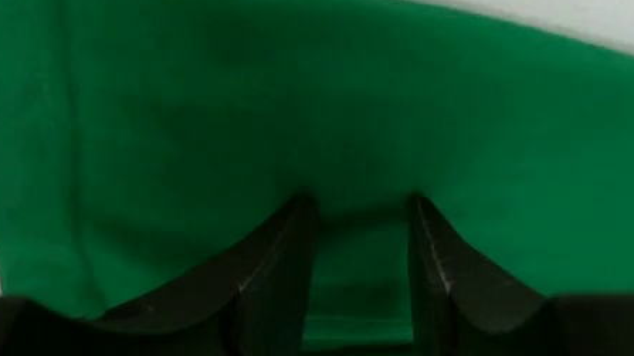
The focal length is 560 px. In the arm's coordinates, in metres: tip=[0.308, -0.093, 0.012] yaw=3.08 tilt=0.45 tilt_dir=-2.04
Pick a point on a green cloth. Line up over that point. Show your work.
Green cloth: at (362, 71)
Where the gripper would land: (357, 208)
Error right in the picture ~ 0.002 m
Error up in the picture ~ 0.038 m
Picture right, in the arm's axes = (cos(yaw), sin(yaw)) = (cos(3.08), sin(3.08)) = (-0.998, 0.062)
Picture up, in the arm's axes = (-sin(yaw), cos(yaw)) = (-0.062, -0.998)
Move = error right * picture right + error up * picture up = 0.002 * (-0.998, 0.062) + 0.038 * (-0.062, -0.998) = (-0.004, -0.038) m
Target = tip + move = (0.308, -0.093) + (-0.004, -0.038) = (0.304, -0.131) m
Distance to move = sqrt((-0.004)**2 + (-0.038)**2) = 0.038 m
Lined up already (within 0.02 m)? 0.038 >= 0.02, so no
